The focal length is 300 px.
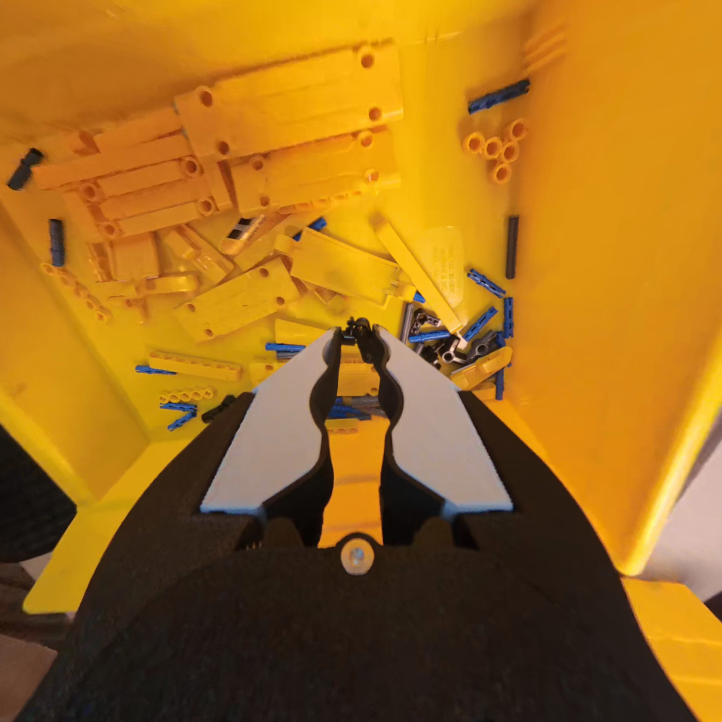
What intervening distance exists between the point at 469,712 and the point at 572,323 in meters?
0.130

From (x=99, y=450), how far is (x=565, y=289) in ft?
0.901

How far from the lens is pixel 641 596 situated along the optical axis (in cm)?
28.2

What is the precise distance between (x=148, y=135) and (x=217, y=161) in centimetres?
3.0

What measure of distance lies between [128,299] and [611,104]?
0.221 m

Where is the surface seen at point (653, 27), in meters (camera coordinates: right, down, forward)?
(0.073, -0.084, 0.076)

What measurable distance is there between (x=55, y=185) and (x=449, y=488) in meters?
0.203

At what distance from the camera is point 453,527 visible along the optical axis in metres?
0.063

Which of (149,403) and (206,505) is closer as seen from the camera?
(206,505)

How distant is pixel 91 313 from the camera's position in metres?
0.179

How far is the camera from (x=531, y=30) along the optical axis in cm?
11.5

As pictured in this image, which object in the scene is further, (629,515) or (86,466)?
(86,466)

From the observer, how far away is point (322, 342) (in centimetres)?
12.0

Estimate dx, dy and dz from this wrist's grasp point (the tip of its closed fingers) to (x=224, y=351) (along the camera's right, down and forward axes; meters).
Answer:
(-0.084, 0.008, 0.034)

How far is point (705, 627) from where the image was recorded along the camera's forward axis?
26.0 cm

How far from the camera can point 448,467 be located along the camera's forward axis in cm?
7.2

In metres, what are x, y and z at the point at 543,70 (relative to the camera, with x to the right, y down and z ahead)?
(0.069, -0.110, 0.115)

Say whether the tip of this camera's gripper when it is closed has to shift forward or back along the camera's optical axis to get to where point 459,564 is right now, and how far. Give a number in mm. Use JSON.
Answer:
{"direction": "back", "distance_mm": 102}

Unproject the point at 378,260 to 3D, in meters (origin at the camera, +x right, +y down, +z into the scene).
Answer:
(0.009, -0.051, 0.155)

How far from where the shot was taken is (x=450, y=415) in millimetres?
86

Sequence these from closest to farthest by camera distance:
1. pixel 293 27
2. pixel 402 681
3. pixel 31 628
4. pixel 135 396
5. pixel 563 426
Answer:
pixel 402 681, pixel 293 27, pixel 563 426, pixel 135 396, pixel 31 628

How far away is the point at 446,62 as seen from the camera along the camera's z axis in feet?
0.401

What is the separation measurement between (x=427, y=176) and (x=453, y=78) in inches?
1.39

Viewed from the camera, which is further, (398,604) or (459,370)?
(459,370)

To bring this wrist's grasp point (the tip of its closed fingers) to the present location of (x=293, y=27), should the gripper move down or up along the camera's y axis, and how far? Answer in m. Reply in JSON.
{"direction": "up", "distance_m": 0.096}

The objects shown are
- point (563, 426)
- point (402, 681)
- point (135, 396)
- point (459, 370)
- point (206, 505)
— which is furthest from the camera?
point (135, 396)

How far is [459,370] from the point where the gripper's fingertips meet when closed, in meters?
0.071
